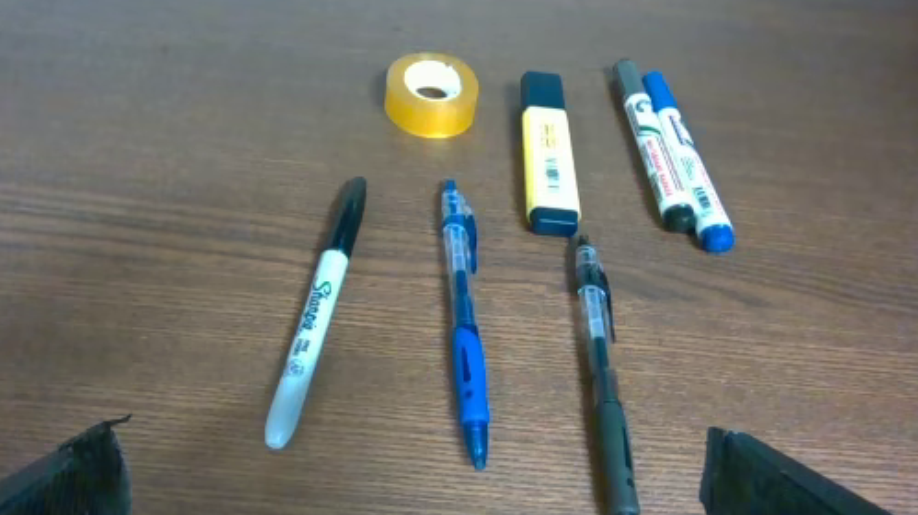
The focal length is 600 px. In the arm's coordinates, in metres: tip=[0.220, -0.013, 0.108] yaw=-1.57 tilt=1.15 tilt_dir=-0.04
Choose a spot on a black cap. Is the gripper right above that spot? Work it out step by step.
Black cap: pixel (350, 199)
Where the gripper would land: below the picture
Error right in the picture ≈ -0.026 m
Error up in the picture ≈ 0.167 m
Picture right, in the arm's axes = (cos(yaw), sin(yaw)) = (cos(-1.57), sin(-1.57)) = (0.001, -1.000)
Picture up, in the arm's axes = (-sin(yaw), cos(yaw)) = (1.000, 0.001)
Move = error right × picture right + error up × picture up = -0.026 × (0.001, -1.000) + 0.167 × (1.000, 0.001) = (0.167, 0.026) m
Goal = tip + move = (0.220, -0.013) + (0.167, 0.026) = (0.387, 0.013) m
Distance to move = √(0.167² + 0.026²) = 0.169 m
Lined up (within 0.02 m)? 0.169 ≥ 0.02, so no
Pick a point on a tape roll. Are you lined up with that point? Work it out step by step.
Tape roll: pixel (433, 87)
Where the gripper would land: below the picture
Error right in the picture ≈ 0.014 m
Error up in the picture ≈ 0.261 m
Picture right, in the arm's axes = (cos(yaw), sin(yaw)) = (cos(-1.57), sin(-1.57)) = (0.001, -1.000)
Picture up, in the arm's axes = (-sin(yaw), cos(yaw)) = (1.000, 0.001)
Move = error right × picture right + error up × picture up = 0.014 × (0.001, -1.000) + 0.261 × (1.000, 0.001) = (0.261, -0.014) m
Goal = tip + move = (0.220, -0.013) + (0.261, -0.014) = (0.481, -0.027) m
Distance to move = √(0.261² + (-0.014)²) = 0.261 m
Lined up (within 0.02 m)? 0.261 ≥ 0.02, so no
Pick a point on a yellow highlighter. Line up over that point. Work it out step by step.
Yellow highlighter: pixel (550, 183)
Where the gripper would land: below the picture
Error right in the picture ≈ 0.072 m
Error up in the picture ≈ 0.183 m
Picture right, in the arm's axes = (cos(yaw), sin(yaw)) = (cos(-1.57), sin(-1.57)) = (0.001, -1.000)
Picture up, in the arm's axes = (-sin(yaw), cos(yaw)) = (1.000, 0.001)
Move = error right × picture right + error up × picture up = 0.072 × (0.001, -1.000) + 0.183 × (1.000, 0.001) = (0.183, -0.072) m
Goal = tip + move = (0.220, -0.013) + (0.183, -0.072) = (0.403, -0.085) m
Distance to move = √(0.183² + (-0.072)²) = 0.197 m
Lined up before moving (within 0.02 m)? 0.197 ≥ 0.02, so no
